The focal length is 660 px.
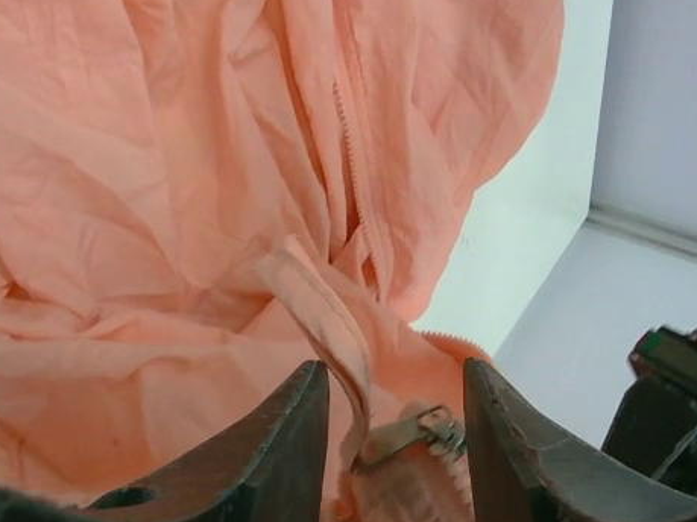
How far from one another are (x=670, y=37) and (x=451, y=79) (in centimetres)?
46.7

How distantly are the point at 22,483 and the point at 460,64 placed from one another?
0.324 m

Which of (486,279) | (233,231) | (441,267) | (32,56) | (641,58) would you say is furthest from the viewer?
(641,58)

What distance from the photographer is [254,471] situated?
0.083 metres

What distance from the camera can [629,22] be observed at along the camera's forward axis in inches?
29.76

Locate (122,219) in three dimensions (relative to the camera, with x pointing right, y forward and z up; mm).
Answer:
(-85, 258, 15)

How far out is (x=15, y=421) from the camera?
0.746ft

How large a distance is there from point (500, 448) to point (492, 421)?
0.012 metres

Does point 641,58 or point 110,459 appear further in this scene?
point 641,58

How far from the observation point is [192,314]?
12.19 inches

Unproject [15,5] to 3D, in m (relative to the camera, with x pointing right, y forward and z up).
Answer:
(-0.100, 0.212, 0.077)

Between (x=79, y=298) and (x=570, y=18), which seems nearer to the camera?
(x=79, y=298)

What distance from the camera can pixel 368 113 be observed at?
358 mm

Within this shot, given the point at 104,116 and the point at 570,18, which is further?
the point at 570,18

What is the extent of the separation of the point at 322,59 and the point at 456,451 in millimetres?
221

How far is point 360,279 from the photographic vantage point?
15.58 inches

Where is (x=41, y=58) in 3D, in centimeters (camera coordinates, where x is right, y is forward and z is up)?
(-9.7, 22.2, 6.4)

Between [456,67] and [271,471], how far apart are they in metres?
0.367

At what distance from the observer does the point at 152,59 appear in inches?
10.47

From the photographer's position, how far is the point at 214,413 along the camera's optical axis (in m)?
0.226

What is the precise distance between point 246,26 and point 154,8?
4.6 cm

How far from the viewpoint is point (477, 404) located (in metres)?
0.116

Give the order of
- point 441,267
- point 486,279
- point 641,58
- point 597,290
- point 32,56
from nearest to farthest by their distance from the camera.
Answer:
point 32,56, point 441,267, point 486,279, point 641,58, point 597,290
